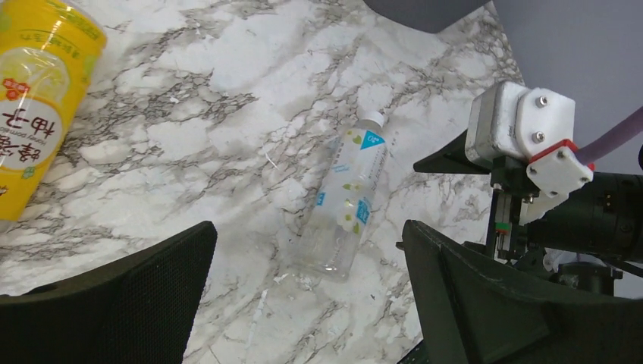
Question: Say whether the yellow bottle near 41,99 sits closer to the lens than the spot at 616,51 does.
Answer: yes

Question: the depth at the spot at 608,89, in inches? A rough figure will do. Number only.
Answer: 23

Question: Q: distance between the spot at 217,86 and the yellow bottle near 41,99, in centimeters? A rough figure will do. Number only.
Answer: 16

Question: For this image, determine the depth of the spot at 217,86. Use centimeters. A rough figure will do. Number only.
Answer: 37

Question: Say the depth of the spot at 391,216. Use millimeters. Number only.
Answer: 454

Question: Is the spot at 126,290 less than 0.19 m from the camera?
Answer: yes

